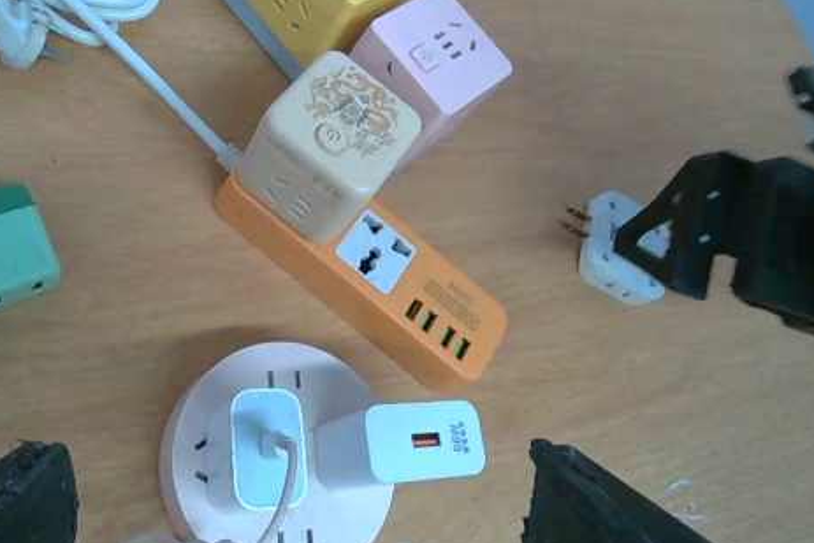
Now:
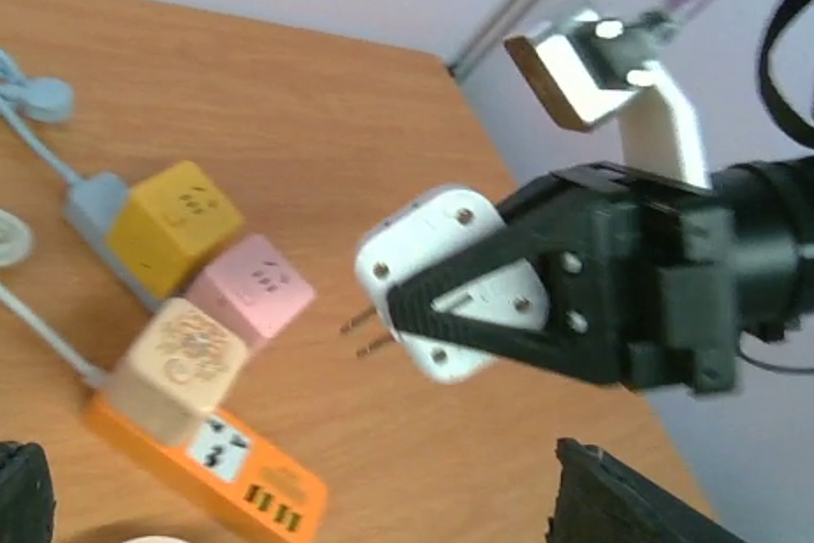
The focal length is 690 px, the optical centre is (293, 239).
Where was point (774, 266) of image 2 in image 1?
out of view
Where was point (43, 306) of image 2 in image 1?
[174, 74]
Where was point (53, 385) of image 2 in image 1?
[183, 164]
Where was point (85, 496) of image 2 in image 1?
[212, 291]
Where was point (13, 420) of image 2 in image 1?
[133, 198]
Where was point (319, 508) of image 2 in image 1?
[494, 338]
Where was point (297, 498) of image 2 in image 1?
[469, 322]
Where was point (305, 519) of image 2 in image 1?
[476, 347]
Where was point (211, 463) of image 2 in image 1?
[366, 268]
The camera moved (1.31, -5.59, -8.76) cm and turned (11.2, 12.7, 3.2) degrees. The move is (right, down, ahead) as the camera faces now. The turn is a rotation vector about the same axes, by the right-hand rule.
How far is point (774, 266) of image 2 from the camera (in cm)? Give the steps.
Same point in image 1: out of view, so can't triangulate
Depth by eye ≈ 22.2 cm
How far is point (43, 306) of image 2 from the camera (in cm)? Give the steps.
Same point in image 1: (174, 74)
Lens distortion: small
With the camera's turn undone = (174, 74) rotated by (-11.2, -12.7, -3.2) degrees = (7, 218)
Parallax in y = 218 − 306 = -88 px
Pixels from centre = 218 − 239 = -21 px
Depth = (focal length × move down − pixels from centre × move ahead) ÷ parallax = (690 × (-5.59) − (-21) × (-8.76)) ÷ (-88) = (-3857.1 − 183.96) ÷ (-88) = -4041.06 ÷ (-88) = 45.9 cm
